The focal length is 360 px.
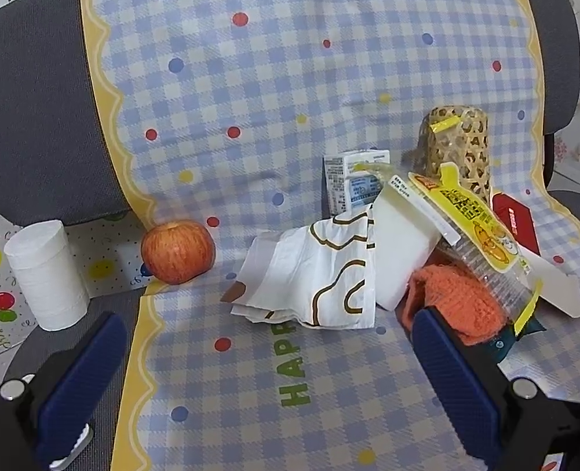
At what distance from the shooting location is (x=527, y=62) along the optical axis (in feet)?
1.25

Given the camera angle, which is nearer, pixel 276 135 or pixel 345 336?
pixel 345 336

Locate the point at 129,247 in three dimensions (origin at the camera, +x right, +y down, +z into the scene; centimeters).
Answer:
(-26.6, 2.3, 55.1)

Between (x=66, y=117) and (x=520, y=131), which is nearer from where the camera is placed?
(x=66, y=117)

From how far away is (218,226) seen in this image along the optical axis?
432 millimetres

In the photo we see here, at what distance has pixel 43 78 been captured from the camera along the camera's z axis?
27.7 centimetres

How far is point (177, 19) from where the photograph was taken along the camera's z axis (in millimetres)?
292

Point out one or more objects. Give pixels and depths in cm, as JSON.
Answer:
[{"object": "white paper roll", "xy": [47, 275], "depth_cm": 30.2}, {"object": "red apple", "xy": [178, 252], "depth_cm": 36.6}]

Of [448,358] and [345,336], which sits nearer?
[448,358]

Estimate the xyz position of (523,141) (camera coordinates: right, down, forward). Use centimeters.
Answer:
(35.5, -13.5, 44.1)

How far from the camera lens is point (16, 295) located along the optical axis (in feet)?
1.53

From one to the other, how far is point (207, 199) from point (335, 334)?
0.21 m

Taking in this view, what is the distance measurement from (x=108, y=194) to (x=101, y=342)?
0.31m

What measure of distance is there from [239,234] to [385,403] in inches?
10.56

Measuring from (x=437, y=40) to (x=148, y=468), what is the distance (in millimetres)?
524

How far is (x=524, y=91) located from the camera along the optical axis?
40.1 cm

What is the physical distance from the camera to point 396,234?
0.31m

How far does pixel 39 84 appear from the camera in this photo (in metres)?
0.28
